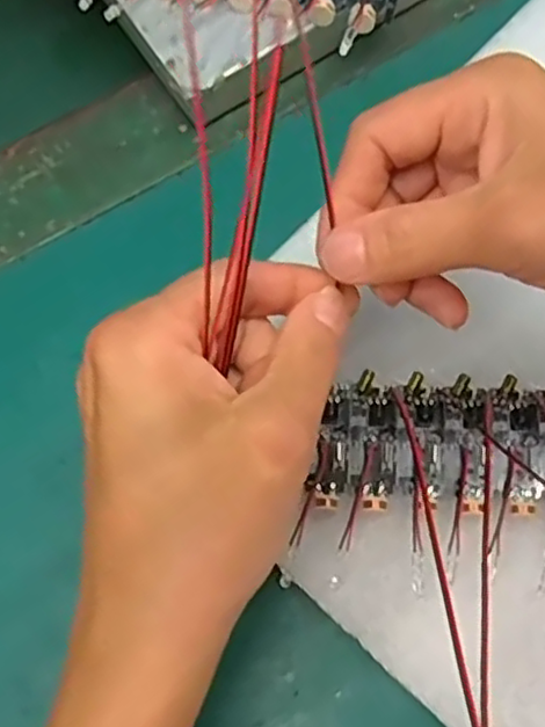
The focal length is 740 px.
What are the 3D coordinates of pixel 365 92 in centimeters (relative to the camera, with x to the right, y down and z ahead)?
(3.9, -11.2, 30.4)

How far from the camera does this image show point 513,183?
168mm

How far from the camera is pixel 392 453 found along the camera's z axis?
24.1cm

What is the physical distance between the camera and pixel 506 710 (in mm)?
220

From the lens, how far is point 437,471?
238 mm

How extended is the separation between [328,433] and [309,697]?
83 millimetres

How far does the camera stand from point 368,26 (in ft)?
0.917

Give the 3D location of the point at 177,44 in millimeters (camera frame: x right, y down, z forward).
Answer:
(-36, -123, 287)

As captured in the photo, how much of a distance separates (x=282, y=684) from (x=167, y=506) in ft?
0.355

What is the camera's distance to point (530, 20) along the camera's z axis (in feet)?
0.957

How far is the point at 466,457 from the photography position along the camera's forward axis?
240 millimetres

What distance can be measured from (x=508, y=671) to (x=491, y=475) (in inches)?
2.32

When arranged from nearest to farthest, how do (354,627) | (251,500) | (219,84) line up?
(251,500)
(354,627)
(219,84)

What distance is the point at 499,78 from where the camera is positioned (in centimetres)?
17.7

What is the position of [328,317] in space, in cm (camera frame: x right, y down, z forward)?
(1.5, -1.2, 19.5)

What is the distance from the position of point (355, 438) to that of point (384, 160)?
9.3 cm

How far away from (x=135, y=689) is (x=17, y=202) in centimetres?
20.5

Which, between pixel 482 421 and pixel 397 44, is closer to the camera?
pixel 482 421

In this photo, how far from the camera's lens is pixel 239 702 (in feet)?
0.773

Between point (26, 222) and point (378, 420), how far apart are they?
0.158m

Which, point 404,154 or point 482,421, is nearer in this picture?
point 404,154

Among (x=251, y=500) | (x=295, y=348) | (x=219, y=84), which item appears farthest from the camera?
(x=219, y=84)
